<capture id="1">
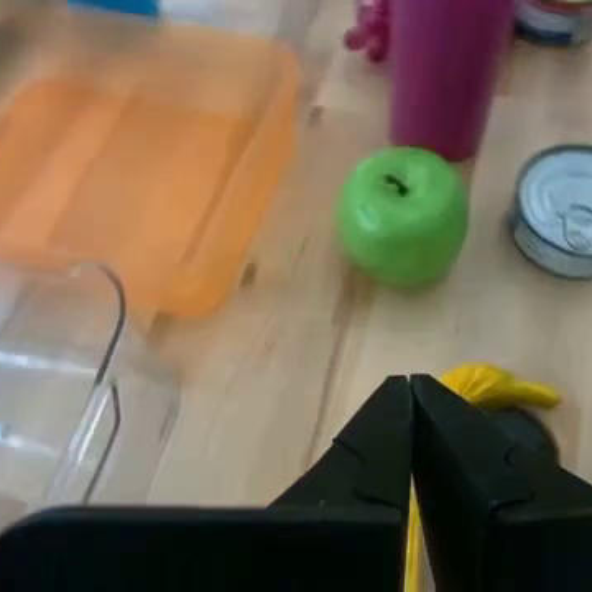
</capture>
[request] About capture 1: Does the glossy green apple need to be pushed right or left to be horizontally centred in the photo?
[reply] Left
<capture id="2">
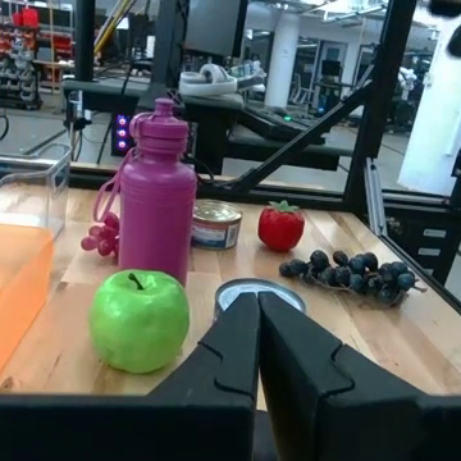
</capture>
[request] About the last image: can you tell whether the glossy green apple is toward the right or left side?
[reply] Left
